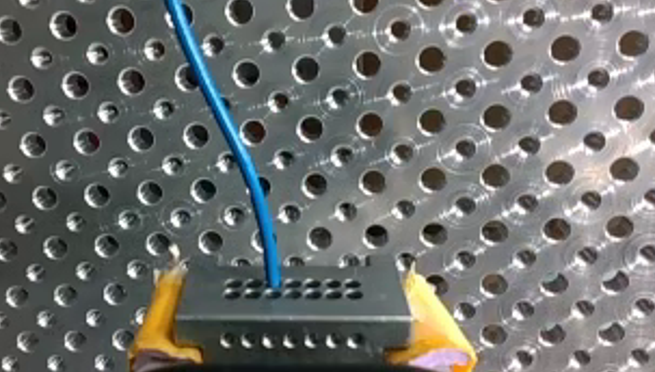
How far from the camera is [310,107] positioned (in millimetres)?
219

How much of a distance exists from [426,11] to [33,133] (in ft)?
0.46

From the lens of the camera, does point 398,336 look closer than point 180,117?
Yes

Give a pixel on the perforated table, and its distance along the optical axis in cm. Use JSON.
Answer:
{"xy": [524, 141], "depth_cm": 22.1}

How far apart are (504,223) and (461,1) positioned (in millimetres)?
76

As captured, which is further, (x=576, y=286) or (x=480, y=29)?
(x=576, y=286)

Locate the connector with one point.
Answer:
(292, 308)

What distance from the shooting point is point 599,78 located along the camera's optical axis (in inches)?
8.42

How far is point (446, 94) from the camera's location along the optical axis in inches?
8.48

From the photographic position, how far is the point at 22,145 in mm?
229

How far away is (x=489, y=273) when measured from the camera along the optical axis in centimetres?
23.3

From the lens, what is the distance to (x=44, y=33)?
216 mm

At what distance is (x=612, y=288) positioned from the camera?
235mm

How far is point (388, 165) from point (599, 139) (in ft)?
0.22

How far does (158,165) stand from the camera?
0.23 m

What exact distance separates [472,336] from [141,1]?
16.5 centimetres

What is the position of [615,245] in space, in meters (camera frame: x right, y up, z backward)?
(0.097, -0.020, -0.228)

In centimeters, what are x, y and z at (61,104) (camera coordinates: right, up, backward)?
(-9.3, 2.8, -22.3)
